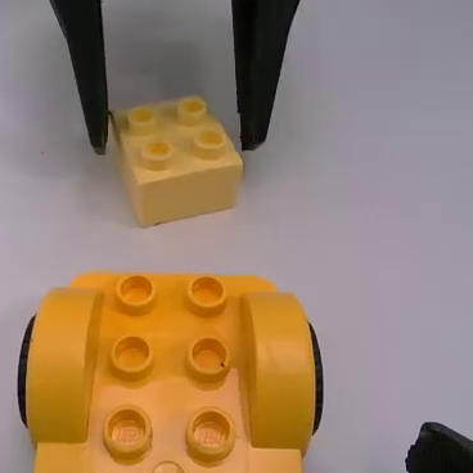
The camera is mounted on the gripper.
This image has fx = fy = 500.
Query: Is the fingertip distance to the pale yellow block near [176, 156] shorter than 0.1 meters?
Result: Yep.
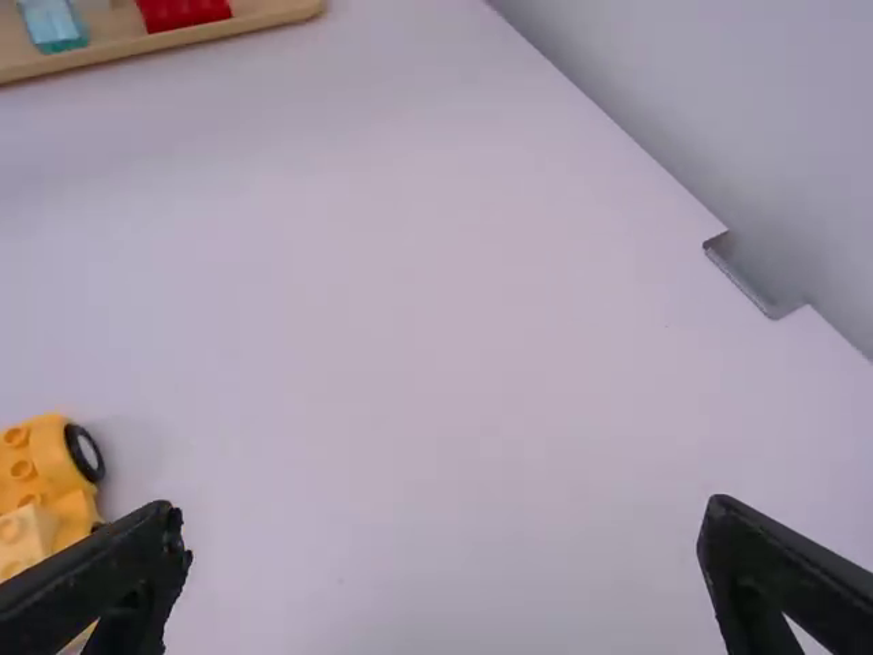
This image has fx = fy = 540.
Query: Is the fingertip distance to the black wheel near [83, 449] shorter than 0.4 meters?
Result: Yep.
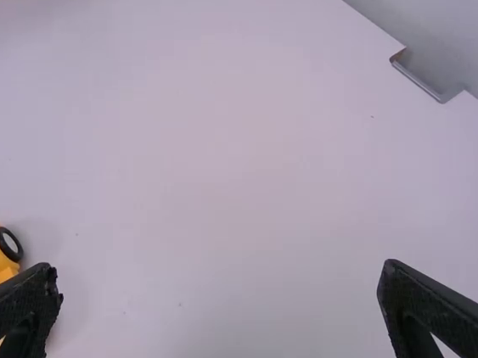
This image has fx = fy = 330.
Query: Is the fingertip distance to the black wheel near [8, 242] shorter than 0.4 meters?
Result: Yep.
